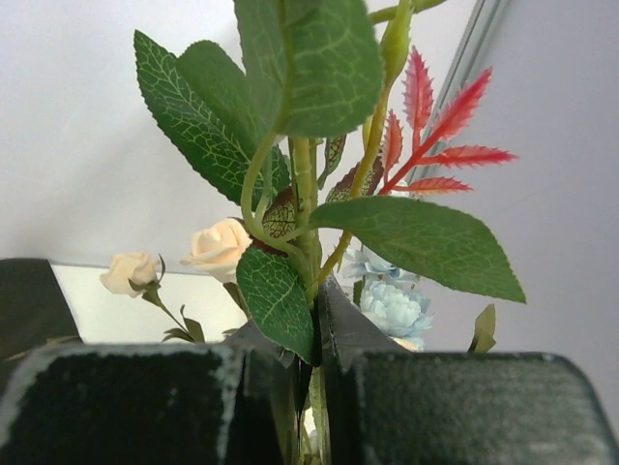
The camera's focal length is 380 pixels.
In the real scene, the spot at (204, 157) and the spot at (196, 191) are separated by 62.4 centimeters, point to point.
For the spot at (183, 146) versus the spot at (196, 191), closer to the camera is the spot at (183, 146).
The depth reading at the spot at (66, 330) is 62.9 centimeters.
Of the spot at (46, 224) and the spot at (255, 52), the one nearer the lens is the spot at (255, 52).
